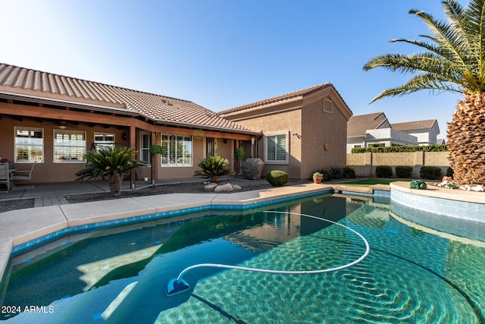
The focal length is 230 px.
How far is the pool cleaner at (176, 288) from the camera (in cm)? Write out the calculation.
Endpoints: (165, 292), (189, 285)
True size ≈ 38.5 cm
Size in the image = √((189 − 165)² + (292 − 285)²) = 25 px
Depth = focal length × true size ÷ size in the image = 230 × 38.5 ÷ 25 = 354.2 cm
